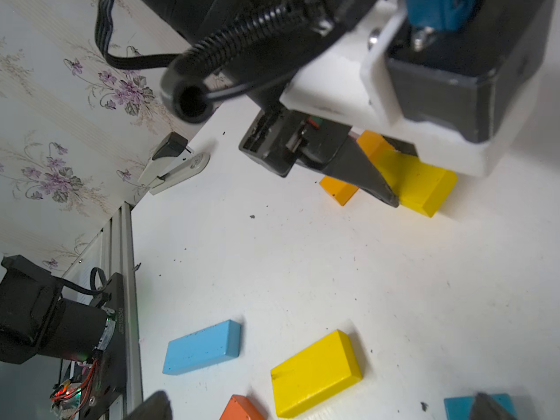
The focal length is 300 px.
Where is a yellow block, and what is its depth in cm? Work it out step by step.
Pixel: (321, 370)
Edge pixels: (274, 396), (353, 352)
Apparent span = sqrt((353 - 274)^2 + (396 - 352)^2) = 90 px
Actual span: about 6.2 cm
Depth = focal length * actual span / apparent span = 300 * 6.2 / 90 = 20.7 cm
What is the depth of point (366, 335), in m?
0.201
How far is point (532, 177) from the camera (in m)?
0.185
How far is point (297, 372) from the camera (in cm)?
20.2
